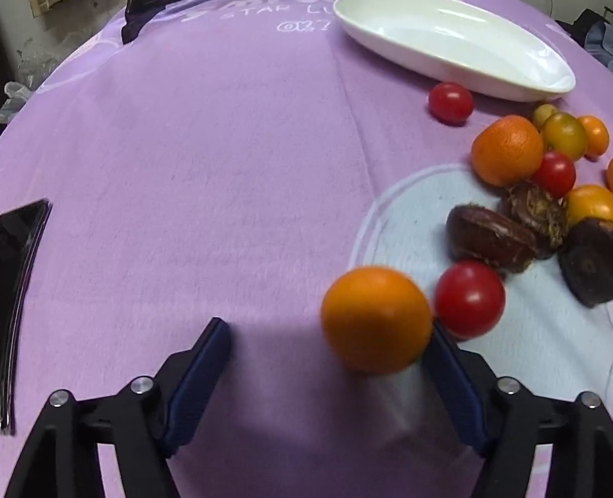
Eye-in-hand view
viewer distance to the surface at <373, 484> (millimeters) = 87
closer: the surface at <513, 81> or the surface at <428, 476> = surface at <428, 476>
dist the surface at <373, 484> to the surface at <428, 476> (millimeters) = 21
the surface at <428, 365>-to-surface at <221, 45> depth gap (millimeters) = 152
